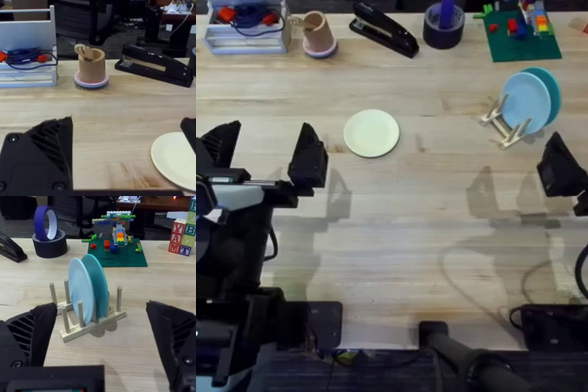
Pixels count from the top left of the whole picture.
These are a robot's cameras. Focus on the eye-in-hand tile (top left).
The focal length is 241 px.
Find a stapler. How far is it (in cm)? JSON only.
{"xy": [155, 64], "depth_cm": 56.2}
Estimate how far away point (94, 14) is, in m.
1.738
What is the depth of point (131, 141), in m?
0.409
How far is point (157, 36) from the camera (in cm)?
240.0
